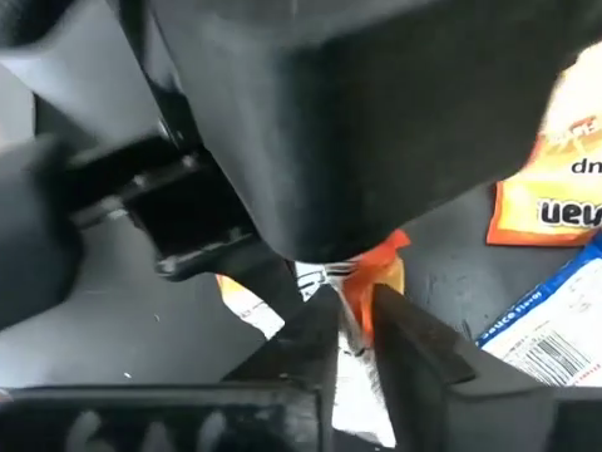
I'm checking: the packet seen at [355, 279] further than 70 mm from the camera?
(A) No
(B) Yes
(B) Yes
Ranking pixel [6, 354] and pixel [405, 301] by distance from the camera, which comes out farther?
(A) pixel [405, 301]
(B) pixel [6, 354]
(B) pixel [6, 354]
Camera-to-pixel [74, 353] range?
(A) 270 mm
(B) 554 mm
(A) 270 mm
Measure pixel [324, 364] to the packet seen at [355, 279], straight line.
(A) 15 mm
(B) 69 mm
(C) 25 mm
(D) 41 mm
(D) 41 mm
